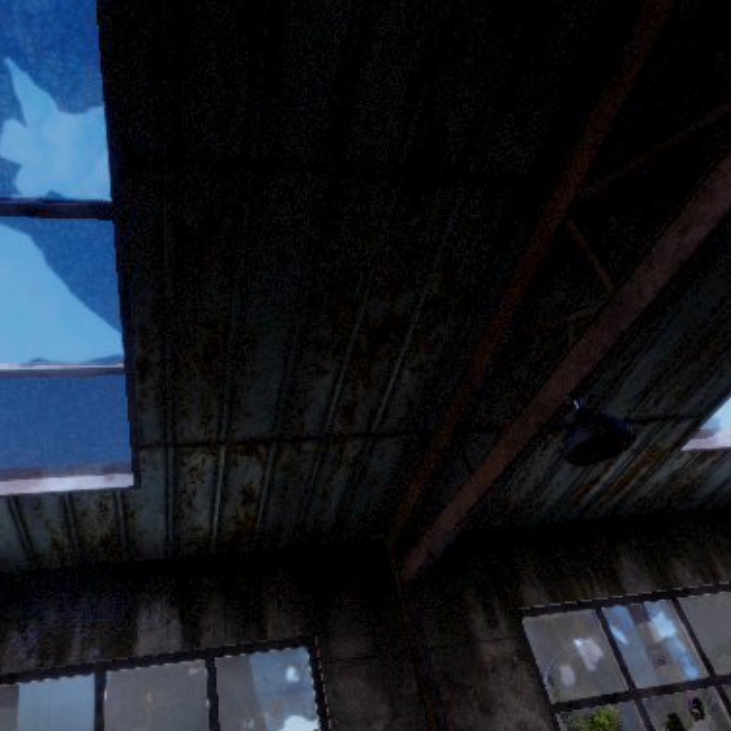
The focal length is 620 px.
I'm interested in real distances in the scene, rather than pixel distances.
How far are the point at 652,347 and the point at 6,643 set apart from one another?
22.7 ft

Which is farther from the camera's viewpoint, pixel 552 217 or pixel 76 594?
pixel 76 594

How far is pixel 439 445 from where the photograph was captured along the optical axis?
6.15 m

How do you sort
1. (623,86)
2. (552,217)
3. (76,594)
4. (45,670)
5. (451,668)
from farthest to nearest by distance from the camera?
1. (451,668)
2. (76,594)
3. (45,670)
4. (552,217)
5. (623,86)

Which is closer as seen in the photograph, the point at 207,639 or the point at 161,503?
the point at 161,503

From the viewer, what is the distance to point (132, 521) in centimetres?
613

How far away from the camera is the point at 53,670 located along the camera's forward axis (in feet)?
19.4

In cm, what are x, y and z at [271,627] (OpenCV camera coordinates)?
(-105, 286, 669)

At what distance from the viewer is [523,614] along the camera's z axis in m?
7.64

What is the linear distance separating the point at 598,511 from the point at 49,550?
6.76m

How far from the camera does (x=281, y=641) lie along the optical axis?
22.0 feet

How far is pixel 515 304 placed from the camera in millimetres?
4865

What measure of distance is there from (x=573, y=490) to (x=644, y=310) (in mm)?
4741

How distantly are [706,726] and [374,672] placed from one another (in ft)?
125

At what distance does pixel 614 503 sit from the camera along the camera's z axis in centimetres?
848

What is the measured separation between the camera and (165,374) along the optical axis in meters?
4.73

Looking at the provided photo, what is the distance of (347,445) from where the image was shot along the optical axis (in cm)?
606

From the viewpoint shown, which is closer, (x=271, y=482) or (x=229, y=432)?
(x=229, y=432)

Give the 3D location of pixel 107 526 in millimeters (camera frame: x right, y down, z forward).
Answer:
(-2663, 1665, 6099)

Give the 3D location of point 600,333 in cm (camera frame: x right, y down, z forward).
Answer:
(142, -19, 401)

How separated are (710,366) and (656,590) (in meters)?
3.30

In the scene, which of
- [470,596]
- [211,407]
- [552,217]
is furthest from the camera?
[470,596]

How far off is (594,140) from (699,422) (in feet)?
14.7
